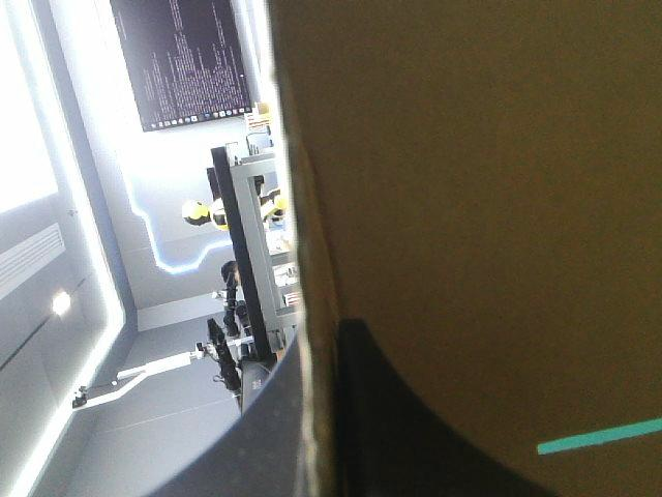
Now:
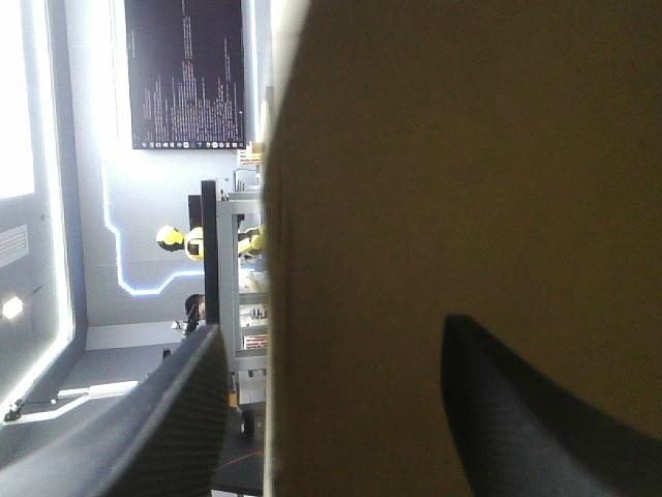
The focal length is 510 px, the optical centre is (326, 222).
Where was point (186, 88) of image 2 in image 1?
[183, 61]
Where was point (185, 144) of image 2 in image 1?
[193, 118]
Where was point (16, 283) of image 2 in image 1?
[60, 279]
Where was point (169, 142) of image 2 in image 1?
[177, 119]
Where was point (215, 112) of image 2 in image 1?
[216, 80]
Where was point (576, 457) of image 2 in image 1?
on the gripper
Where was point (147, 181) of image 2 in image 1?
[163, 161]
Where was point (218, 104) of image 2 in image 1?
[218, 71]
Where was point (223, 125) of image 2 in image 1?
[227, 92]
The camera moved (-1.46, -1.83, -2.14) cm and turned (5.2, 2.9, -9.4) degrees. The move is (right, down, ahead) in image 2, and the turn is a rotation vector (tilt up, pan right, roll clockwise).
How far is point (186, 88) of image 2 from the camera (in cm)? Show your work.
Match in image 1: (183, 61)
Lens distortion: small
With the camera's turn undone = (183, 61) rotated by (-5.2, -2.9, 9.4) degrees = (183, 86)
Parallax in x = 183 − 186 = -3 px, too small to triangulate
Depth ≈ 387.6 cm
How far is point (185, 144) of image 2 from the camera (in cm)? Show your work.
Match in image 1: (193, 118)
Lens distortion: small
With the camera's turn undone = (193, 118) rotated by (-5.2, -2.9, 9.4) degrees = (183, 142)
Parallax in x = 183 − 185 = -2 px, too small to triangulate
Depth ≈ 396.4 cm
